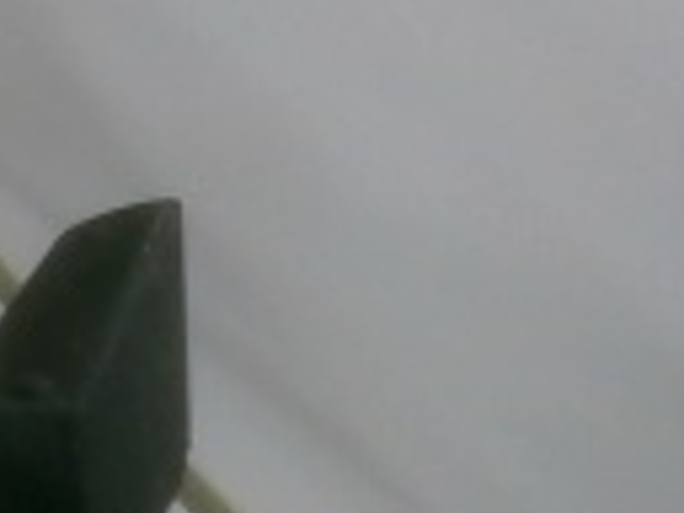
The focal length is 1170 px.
**Question:** Pixel x=98, y=467 or pixel x=531, y=403: which one is nearer the camera?
**Answer:** Pixel x=98, y=467

**Question:** Say how far pixel x=499, y=339 is from pixel x=328, y=125. Measure in inches.
**Answer:** Roughly 3.2 in

**Question:** What is the Euclidean distance between pixel x=531, y=403 and pixel x=2, y=280? Measure in inches.
**Answer:** Roughly 5.6 in

**Question:** Estimate depth: pixel x=2, y=280. Measure in inches.
**Answer:** Roughly 12.2 in

